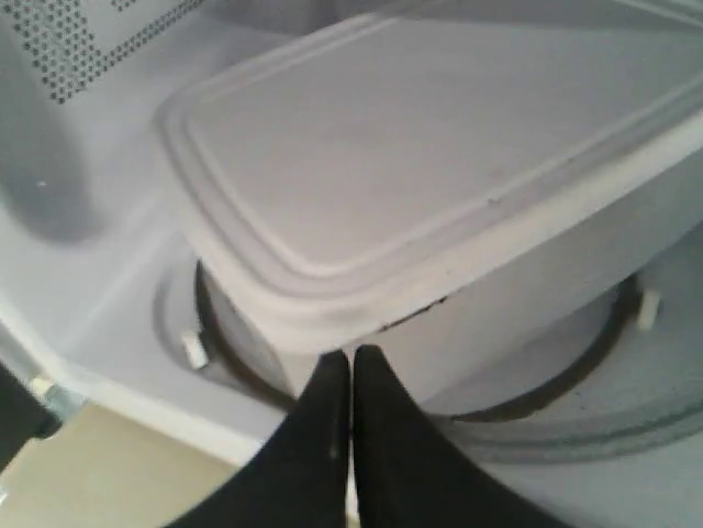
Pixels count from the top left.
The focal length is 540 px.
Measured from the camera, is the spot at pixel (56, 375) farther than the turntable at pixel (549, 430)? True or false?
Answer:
True.
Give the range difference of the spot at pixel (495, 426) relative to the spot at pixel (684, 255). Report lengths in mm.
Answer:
-30mm.
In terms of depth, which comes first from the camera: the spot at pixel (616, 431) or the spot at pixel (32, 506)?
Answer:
The spot at pixel (616, 431).
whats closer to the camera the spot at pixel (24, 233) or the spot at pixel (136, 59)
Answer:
The spot at pixel (24, 233).
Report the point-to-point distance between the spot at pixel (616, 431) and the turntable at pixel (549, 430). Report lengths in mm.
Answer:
19mm.
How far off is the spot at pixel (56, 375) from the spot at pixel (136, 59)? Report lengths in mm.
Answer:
136mm.
